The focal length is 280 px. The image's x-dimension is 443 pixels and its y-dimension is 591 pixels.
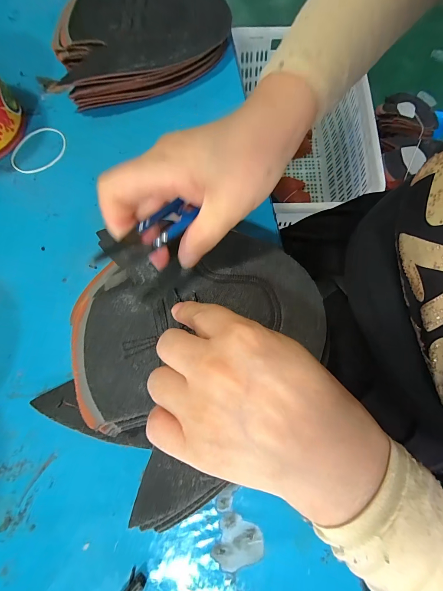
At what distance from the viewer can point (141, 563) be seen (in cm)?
22.2

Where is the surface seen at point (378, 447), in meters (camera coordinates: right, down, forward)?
(0.073, 0.069, 0.130)

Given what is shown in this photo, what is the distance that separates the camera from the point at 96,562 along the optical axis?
0.22m

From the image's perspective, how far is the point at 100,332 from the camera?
21.6cm

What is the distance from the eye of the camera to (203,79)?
305mm

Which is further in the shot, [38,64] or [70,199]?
[38,64]

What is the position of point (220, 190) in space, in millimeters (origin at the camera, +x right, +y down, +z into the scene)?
(0, -62, 159)

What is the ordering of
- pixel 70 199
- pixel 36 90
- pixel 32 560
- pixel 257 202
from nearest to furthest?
pixel 257 202
pixel 32 560
pixel 70 199
pixel 36 90

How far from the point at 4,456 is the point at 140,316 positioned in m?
0.16

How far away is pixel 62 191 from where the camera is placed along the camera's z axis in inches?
11.50

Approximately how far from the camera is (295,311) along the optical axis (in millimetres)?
213

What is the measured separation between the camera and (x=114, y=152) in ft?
0.99

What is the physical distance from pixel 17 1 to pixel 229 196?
18.36 inches

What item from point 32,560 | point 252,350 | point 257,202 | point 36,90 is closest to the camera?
point 252,350

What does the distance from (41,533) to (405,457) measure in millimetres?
256

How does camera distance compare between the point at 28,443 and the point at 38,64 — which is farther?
the point at 38,64

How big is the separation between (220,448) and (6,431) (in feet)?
0.68

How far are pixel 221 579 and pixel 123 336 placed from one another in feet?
0.61

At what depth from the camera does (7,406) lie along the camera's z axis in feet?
0.83

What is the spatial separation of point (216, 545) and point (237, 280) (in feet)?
0.63

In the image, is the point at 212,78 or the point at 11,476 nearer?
the point at 11,476

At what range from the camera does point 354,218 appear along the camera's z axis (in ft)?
1.17

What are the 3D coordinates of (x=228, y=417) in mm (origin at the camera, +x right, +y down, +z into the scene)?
(4, 57, 139)
